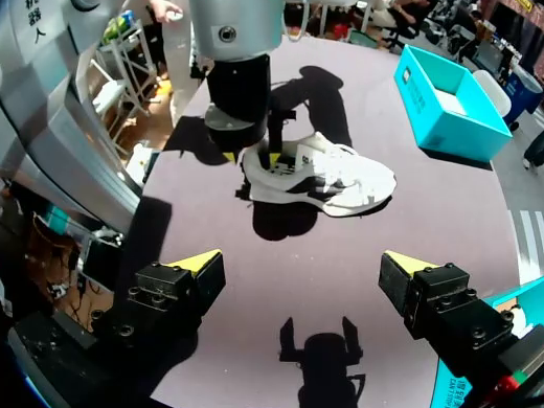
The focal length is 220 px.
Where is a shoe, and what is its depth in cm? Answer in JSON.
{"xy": [324, 174], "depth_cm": 35.4}
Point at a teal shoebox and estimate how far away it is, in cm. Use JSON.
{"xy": [454, 118], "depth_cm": 42.7}
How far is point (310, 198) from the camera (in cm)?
39.2
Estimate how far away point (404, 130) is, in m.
0.56
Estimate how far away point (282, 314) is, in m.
0.31
